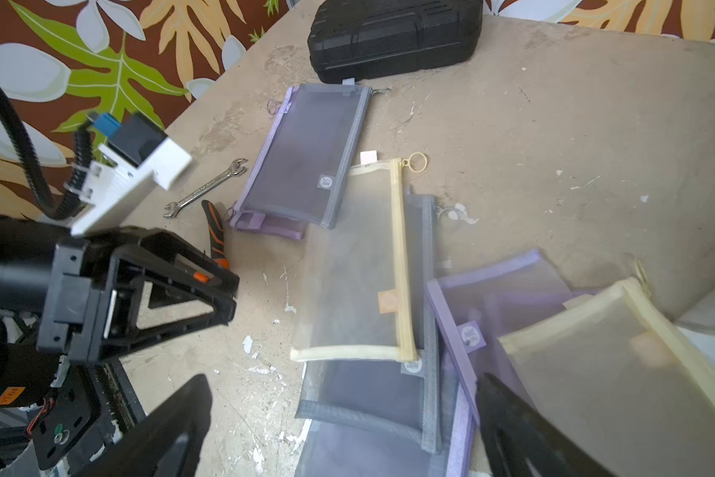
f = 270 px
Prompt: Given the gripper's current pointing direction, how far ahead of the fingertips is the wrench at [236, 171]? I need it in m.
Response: 0.361

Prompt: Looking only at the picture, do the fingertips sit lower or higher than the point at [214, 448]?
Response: higher

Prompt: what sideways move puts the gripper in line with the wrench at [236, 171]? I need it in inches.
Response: 6.7 left

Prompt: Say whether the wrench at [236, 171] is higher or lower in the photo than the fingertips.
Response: higher

